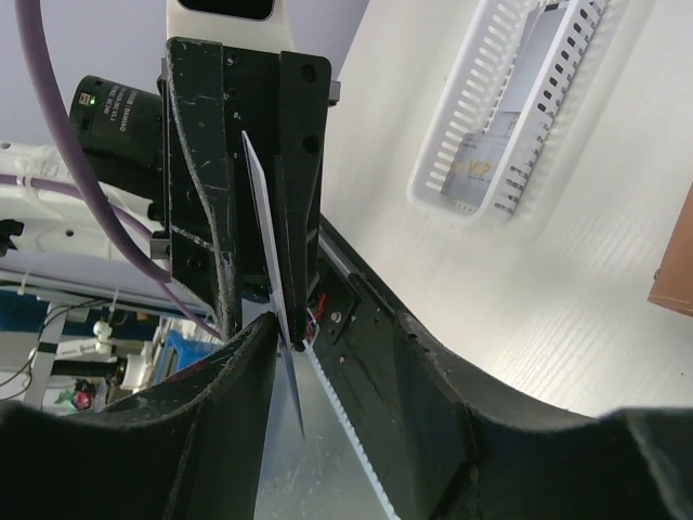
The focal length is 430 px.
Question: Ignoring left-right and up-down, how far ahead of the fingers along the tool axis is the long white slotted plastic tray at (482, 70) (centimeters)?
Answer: 29.3

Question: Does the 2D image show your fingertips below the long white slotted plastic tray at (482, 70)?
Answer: yes

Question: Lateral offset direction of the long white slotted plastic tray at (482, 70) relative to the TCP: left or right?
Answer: right

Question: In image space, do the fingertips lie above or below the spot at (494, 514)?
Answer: above

